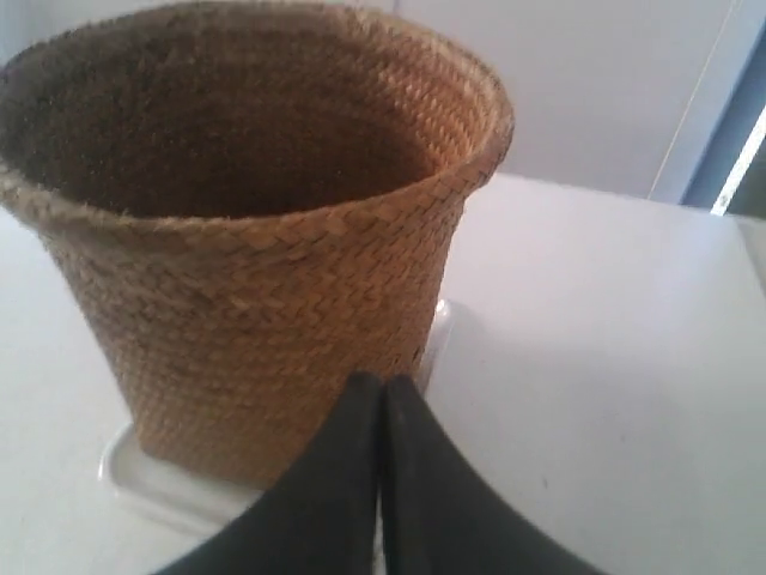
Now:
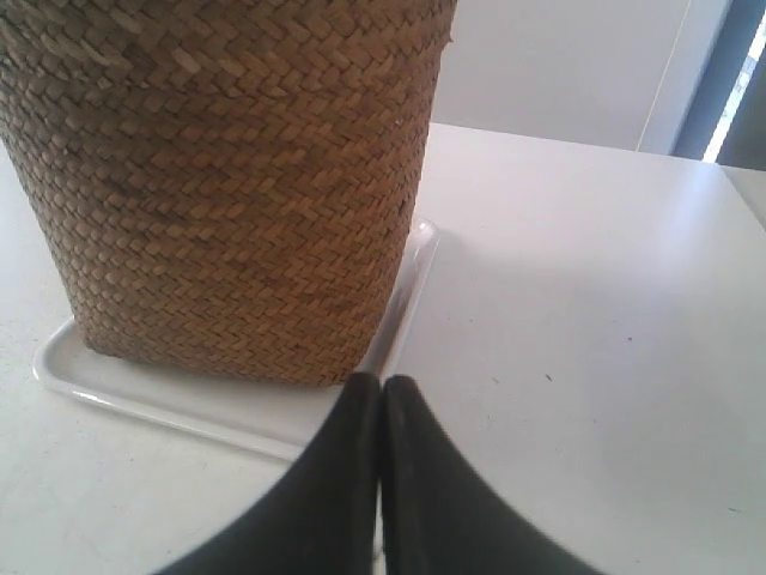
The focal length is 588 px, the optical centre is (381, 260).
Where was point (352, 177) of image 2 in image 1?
[370, 353]
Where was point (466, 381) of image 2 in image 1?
hidden
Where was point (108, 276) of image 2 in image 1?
[162, 421]
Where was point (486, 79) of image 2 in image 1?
hidden
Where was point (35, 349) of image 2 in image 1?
[97, 450]
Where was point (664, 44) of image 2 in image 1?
[686, 70]
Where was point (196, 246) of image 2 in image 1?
[237, 409]
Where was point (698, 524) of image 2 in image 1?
out of view
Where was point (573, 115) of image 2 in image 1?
[593, 136]
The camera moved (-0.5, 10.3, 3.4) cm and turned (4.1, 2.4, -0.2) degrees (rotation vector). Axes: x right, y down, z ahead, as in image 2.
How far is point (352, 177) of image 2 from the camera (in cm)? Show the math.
In image 1: (370, 353)
Lens distortion: small
Corrected for the turn = (370, 353) rotated by (-4.1, -2.4, 0.2) degrees = (345, 397)
Shift in y = 397 - 177 = 220 px
Pixels from centre = 397 - 260 = 137 px
Depth = (focal length * move down - pixels from centre * move ahead) / shift = (588 * 10.3 - 137 * 3.4) / 220 = (6056.4 - 465.8) / 220 = 5590.6 / 220 = 25.4 cm
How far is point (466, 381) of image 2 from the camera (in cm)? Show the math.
In image 1: hidden, so can't triangulate
Estimated depth ~ 34.7 cm
